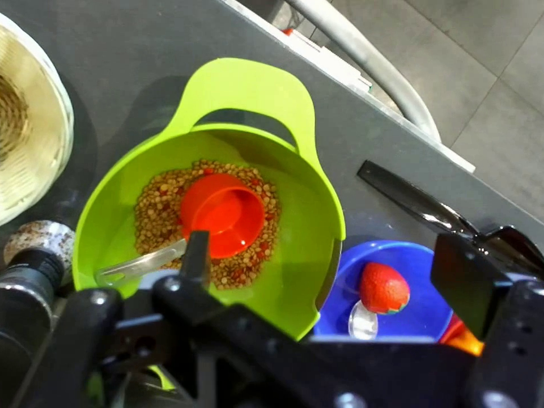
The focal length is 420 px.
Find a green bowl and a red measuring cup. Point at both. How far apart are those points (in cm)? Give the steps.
Green bowl: at (233, 84), depth ≈ 25.8 cm
Red measuring cup: at (222, 207), depth ≈ 35.4 cm
Gap across the image ≈ 7.8 cm
Depth gap = 35.4 - 25.8 = 9.6 cm
Straight-line distance = √(gap across the image² + depth gap²) = √(7.8² + 9.6²) = 12.4 cm
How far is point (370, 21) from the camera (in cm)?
123.6
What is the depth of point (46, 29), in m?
0.30
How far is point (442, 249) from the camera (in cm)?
15.5
